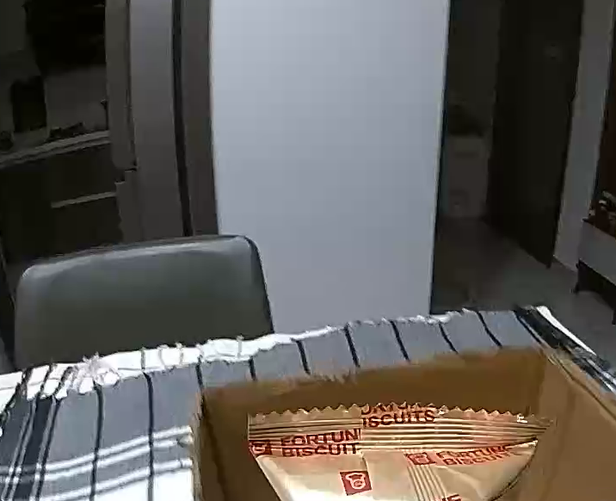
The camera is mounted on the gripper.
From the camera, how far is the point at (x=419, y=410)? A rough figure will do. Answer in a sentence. The point at (x=419, y=410) sits 0.1 meters from the camera.
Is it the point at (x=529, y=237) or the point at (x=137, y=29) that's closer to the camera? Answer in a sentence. When the point at (x=529, y=237) and the point at (x=137, y=29) are compared by distance to the camera, the closer is the point at (x=137, y=29).
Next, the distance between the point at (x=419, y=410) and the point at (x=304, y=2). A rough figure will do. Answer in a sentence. As the crow flies, the point at (x=419, y=410) to the point at (x=304, y=2) is 1.3 meters.
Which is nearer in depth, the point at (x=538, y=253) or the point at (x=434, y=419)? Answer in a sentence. Measured from the camera, the closer of the point at (x=538, y=253) and the point at (x=434, y=419) is the point at (x=434, y=419).
